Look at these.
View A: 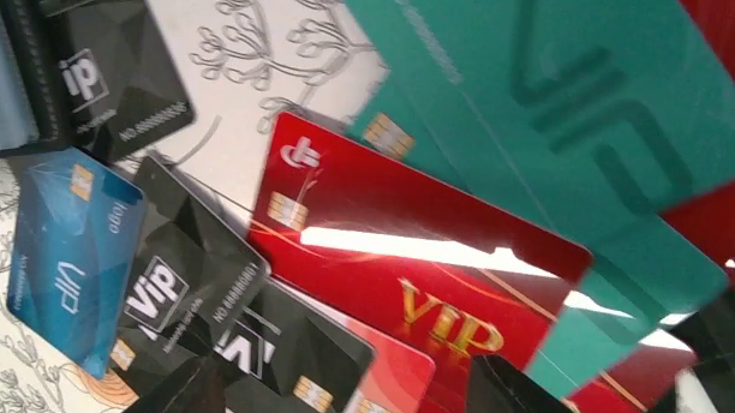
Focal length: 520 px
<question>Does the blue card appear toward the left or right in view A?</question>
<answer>left</answer>
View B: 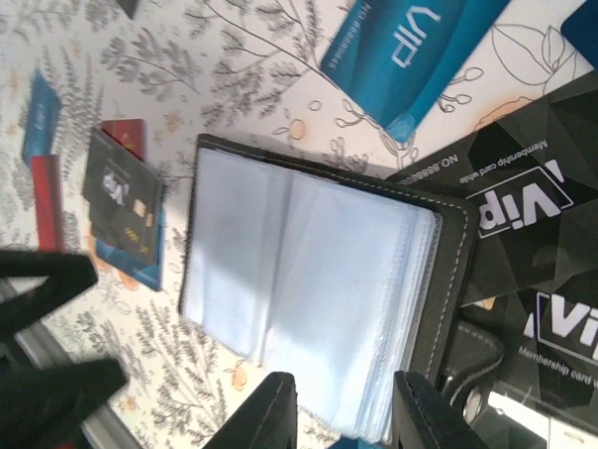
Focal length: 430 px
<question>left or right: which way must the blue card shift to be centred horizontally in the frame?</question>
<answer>left</answer>
